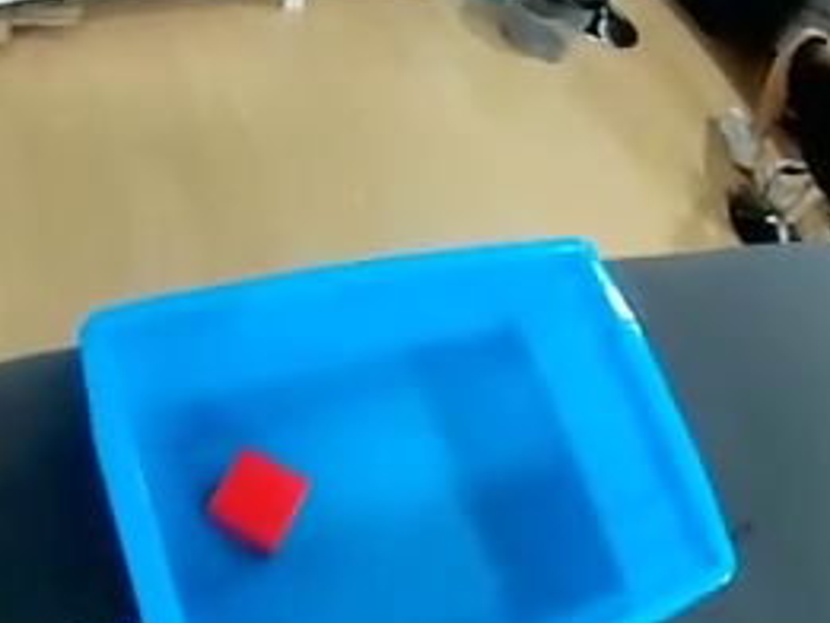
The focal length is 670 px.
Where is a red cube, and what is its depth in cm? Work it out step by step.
Pixel: (255, 500)
Edge pixels: (238, 535), (276, 465)
Apparent size = √((276 − 238)² + (535 − 465)²) = 80 px
Real size ≈ 3.0 cm
Distance from the camera = focal length × real size / apparent size = 670 × 3.0 / 80 = 25.1 cm
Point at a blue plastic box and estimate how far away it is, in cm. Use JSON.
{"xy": [510, 513], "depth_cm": 30.7}
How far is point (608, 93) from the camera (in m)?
1.738
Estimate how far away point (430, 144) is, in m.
1.433
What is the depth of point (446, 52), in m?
1.601
